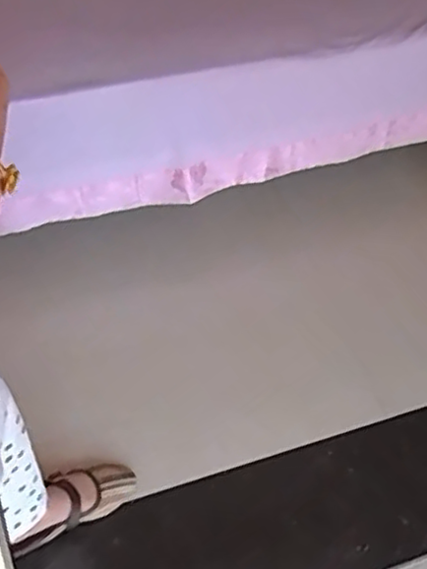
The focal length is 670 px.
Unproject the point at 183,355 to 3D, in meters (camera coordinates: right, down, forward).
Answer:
(-0.061, 0.146, 1.407)

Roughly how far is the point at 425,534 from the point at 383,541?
0.081 metres

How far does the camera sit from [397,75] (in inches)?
54.96

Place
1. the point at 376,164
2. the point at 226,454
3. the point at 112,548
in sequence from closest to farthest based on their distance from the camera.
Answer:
the point at 112,548
the point at 226,454
the point at 376,164

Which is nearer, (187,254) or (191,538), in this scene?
(191,538)

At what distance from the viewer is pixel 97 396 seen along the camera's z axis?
1.309 m

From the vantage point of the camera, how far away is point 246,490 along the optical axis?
126.4 centimetres

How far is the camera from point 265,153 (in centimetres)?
141.6

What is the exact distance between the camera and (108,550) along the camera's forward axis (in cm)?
115.6

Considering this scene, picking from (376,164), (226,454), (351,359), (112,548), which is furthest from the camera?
(376,164)

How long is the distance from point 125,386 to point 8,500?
371mm

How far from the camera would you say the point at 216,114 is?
4.519ft

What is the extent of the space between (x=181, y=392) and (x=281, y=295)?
0.333 metres

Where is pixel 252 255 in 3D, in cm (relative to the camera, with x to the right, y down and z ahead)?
(9.2, -6.9, 157.2)

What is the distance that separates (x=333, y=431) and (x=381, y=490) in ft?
0.458

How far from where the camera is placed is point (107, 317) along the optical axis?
4.606 feet

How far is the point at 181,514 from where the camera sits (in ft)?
4.000

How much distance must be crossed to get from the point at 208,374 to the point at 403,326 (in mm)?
577

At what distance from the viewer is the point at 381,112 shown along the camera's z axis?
1.438m

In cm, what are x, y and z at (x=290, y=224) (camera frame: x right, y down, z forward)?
(19.3, -14.8, 165.9)

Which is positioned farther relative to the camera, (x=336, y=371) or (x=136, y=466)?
(x=336, y=371)

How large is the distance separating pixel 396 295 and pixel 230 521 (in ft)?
2.497
